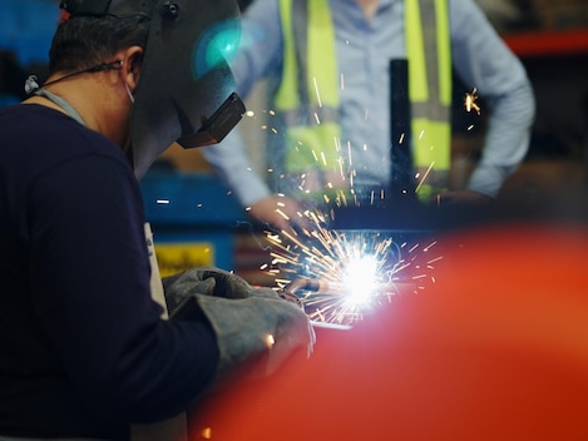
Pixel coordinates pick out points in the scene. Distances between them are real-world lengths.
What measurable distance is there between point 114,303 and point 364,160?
158 cm

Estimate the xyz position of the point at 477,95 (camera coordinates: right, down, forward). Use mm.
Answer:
(495, -337, 2403)

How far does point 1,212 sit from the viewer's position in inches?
44.1

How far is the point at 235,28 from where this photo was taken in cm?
148

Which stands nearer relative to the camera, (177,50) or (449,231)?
(177,50)

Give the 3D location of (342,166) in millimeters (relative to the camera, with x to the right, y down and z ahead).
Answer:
(141, -157, 2552)

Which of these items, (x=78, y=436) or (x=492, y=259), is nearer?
(x=78, y=436)

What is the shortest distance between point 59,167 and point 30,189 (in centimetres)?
5

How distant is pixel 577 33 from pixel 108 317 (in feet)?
17.0

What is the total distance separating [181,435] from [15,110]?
0.52 metres

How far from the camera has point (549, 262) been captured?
182cm

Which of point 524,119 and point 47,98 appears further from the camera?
point 524,119

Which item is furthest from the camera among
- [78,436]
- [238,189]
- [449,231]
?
[238,189]

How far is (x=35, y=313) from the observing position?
1.14 metres

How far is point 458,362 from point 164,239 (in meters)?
1.78

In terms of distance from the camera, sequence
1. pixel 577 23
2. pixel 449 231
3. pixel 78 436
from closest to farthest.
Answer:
pixel 78 436, pixel 449 231, pixel 577 23

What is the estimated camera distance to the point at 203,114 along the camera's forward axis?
143 centimetres

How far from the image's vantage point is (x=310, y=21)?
2.80m

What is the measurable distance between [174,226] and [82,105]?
1.93 meters

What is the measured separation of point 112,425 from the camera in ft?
3.92

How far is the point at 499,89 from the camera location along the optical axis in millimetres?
2835

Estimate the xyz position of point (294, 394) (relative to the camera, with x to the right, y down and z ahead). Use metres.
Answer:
(0.00, 0.29, 1.48)

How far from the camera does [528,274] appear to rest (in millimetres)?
1772
